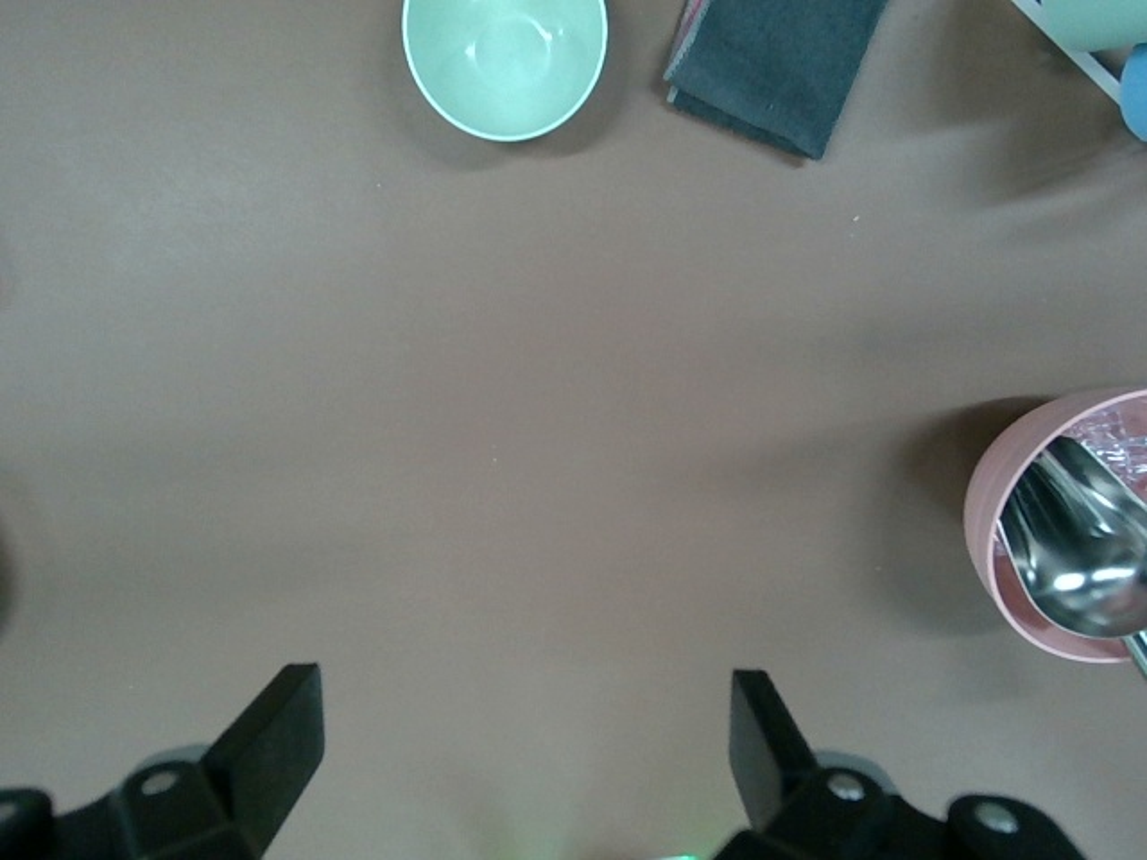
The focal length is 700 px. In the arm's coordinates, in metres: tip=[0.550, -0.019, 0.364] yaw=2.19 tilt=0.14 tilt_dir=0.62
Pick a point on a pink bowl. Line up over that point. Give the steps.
Pink bowl: at (1065, 416)
Where the gripper would land: (557, 391)
Offset right in the picture ≈ 0.331 m
Offset up in the picture ≈ -0.006 m
Picture right, in the arm's axes = (cos(yaw), sin(yaw)) = (cos(2.19), sin(2.19)) = (-0.580, 0.814)
Picture up, in the arm's axes = (-sin(yaw), cos(yaw)) = (-0.814, -0.580)
Move = offset right * picture right + offset up * picture up = 0.331 * (-0.580, 0.814) + (-0.006) * (-0.814, -0.580) = (-0.187, 0.273) m
Goal = tip + move = (0.550, -0.019) + (-0.187, 0.273) = (0.363, 0.254) m
Distance to move = sqrt((-0.187)^2 + 0.273^2) = 0.331 m
Already lined up (within 0.02 m)? 0.331 >= 0.02, so no
